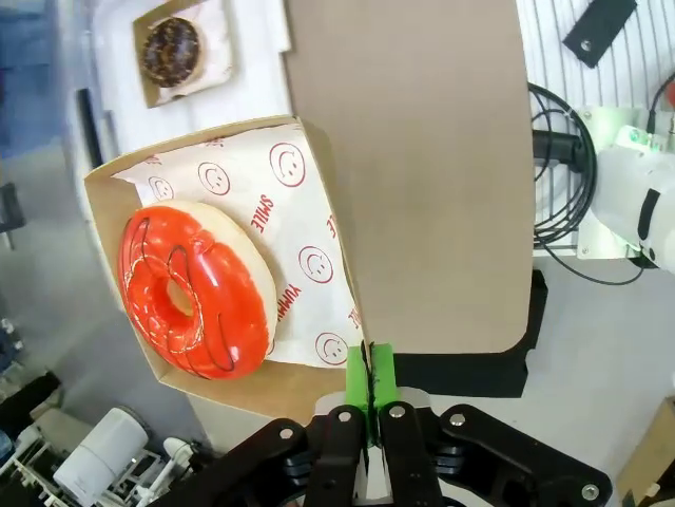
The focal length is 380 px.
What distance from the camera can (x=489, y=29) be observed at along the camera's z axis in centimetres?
33.4

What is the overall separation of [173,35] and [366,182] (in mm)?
306

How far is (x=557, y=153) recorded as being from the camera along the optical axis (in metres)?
0.461

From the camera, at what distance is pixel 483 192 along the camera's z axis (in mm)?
412

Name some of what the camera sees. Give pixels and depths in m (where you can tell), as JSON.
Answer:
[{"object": "red-glazed donut", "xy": [195, 286], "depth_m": 0.156}, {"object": "cardboard tray", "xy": [237, 394]}]

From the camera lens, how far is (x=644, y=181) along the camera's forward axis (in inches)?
13.37

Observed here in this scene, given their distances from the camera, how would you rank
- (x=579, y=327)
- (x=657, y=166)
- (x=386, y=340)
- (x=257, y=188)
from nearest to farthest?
(x=257, y=188)
(x=657, y=166)
(x=386, y=340)
(x=579, y=327)

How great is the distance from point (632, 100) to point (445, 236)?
37.4 cm

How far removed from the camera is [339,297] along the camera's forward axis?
0.171 meters

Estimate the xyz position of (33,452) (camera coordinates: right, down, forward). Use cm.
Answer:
(-466.8, 297.8, 396.2)

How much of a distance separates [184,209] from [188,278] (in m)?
0.030

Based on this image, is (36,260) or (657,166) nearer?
(657,166)

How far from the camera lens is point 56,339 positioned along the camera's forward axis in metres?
2.578

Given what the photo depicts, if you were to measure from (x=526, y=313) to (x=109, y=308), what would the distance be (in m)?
2.379

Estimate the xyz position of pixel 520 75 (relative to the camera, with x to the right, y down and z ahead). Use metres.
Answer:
(0.197, -0.196, 0.346)

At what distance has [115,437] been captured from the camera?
7.641ft

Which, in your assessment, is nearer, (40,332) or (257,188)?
(257,188)

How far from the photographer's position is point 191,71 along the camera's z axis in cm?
40.5
